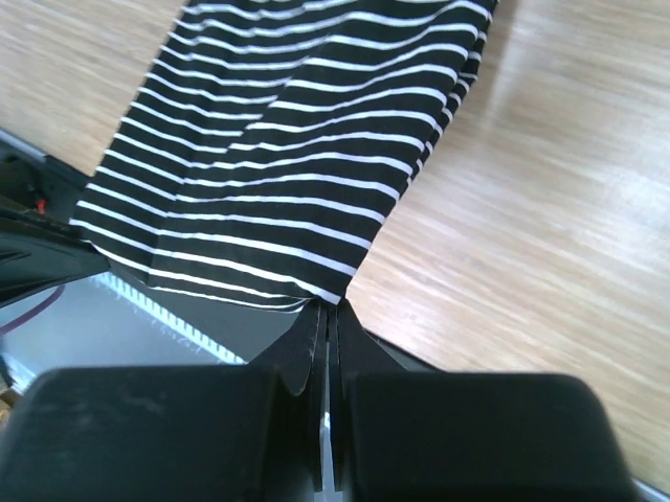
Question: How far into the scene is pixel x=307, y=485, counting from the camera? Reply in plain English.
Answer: I'd say 0.076 m.

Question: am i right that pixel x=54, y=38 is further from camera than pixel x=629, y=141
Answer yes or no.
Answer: Yes

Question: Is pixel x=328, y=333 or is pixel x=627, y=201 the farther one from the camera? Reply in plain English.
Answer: Pixel x=627, y=201 is farther.

